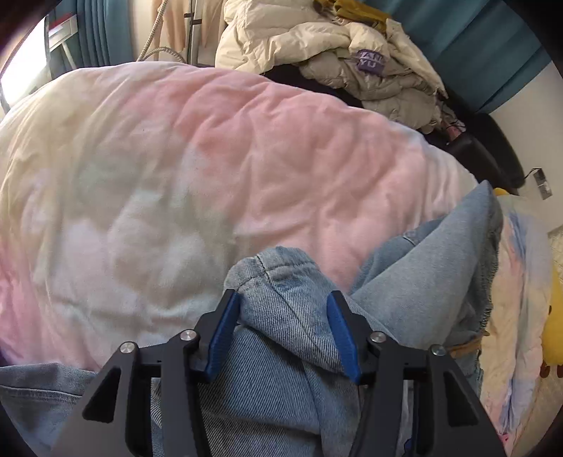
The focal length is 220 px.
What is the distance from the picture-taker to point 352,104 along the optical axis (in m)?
0.607

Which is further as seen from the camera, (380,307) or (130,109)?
(130,109)

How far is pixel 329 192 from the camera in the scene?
20.5cm

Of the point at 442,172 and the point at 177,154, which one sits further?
the point at 442,172

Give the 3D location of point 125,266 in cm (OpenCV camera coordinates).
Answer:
(-12.4, 2.1, 13.9)

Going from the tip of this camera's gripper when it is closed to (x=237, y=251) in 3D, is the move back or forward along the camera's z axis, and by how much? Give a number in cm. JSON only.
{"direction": "forward", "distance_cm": 4.0}

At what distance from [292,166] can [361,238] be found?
0.318 ft

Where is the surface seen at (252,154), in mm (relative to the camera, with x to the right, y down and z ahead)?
(-26, -80, 189)

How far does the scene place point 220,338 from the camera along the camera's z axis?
81mm

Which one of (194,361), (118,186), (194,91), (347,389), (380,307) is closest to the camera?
(194,361)

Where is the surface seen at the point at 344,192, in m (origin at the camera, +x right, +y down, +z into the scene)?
(0.065, -0.049, 0.210)

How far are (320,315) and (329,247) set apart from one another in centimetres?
9.7

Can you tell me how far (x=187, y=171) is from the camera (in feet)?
0.558

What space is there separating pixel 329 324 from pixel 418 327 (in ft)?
0.228

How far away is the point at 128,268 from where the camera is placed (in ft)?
0.459

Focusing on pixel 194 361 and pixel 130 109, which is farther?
pixel 130 109

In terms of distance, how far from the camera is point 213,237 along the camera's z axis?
16.8 centimetres

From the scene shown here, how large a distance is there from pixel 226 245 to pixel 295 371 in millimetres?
110

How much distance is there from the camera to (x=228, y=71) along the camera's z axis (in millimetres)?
205

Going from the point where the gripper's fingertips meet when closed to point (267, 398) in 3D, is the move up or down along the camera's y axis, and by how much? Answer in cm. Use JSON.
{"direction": "down", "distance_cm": 3.8}

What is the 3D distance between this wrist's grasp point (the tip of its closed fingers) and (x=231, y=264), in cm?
5.6

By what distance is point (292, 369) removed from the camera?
95 millimetres

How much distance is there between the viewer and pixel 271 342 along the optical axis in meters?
0.102

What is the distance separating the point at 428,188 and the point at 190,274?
308mm

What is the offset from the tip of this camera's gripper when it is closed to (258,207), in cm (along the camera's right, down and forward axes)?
(-1.9, -6.3, 5.3)

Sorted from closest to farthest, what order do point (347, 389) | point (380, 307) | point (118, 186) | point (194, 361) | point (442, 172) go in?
point (194, 361), point (347, 389), point (380, 307), point (118, 186), point (442, 172)

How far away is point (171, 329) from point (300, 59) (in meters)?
0.712
